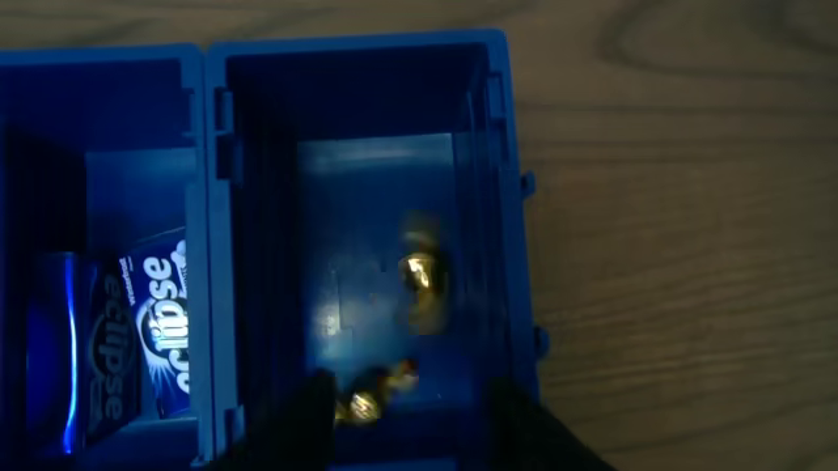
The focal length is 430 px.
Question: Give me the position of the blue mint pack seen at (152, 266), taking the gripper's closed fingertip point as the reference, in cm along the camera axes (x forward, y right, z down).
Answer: [9.1, -11.9, -1.9]

